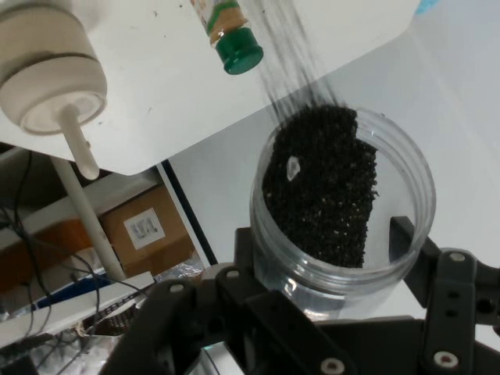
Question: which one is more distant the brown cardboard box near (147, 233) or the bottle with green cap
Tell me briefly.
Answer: It's the brown cardboard box.

